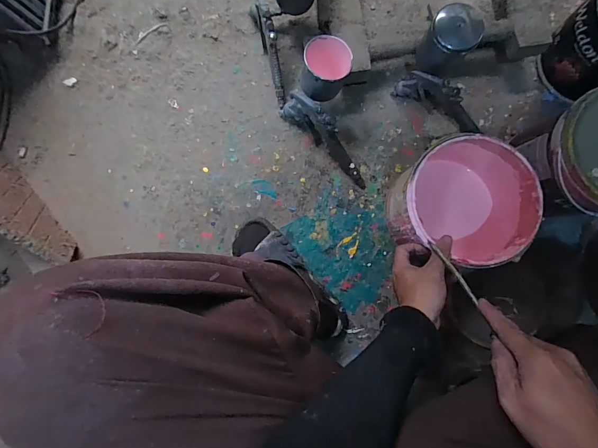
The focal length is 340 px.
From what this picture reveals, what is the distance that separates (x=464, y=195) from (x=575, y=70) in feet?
1.03

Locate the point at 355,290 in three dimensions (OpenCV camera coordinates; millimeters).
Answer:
(108, 124, 643)

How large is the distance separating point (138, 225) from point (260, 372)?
466 mm

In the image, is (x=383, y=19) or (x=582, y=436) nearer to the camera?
(x=582, y=436)

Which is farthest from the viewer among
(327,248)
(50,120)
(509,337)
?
(50,120)

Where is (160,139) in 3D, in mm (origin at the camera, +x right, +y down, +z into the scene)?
(-281, -172, 690)

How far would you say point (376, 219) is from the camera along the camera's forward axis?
647 millimetres

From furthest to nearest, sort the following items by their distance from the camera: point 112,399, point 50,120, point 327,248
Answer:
point 50,120, point 327,248, point 112,399

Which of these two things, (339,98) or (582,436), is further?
(339,98)

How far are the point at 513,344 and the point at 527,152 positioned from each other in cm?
36.3

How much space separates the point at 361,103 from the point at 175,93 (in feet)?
1.27

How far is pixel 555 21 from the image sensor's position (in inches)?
25.87

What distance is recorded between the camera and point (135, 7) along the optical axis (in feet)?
2.36

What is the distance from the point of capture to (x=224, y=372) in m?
0.30

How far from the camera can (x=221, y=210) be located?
0.66 m

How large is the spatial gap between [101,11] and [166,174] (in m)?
0.40

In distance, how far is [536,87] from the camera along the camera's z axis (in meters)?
0.65

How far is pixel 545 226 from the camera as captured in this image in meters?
0.61

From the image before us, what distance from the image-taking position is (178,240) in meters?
0.67

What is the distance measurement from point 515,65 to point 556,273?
1.375 feet

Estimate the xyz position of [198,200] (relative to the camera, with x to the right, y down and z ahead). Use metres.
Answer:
(-0.194, -0.047, 0.665)

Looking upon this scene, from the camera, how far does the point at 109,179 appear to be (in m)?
0.68
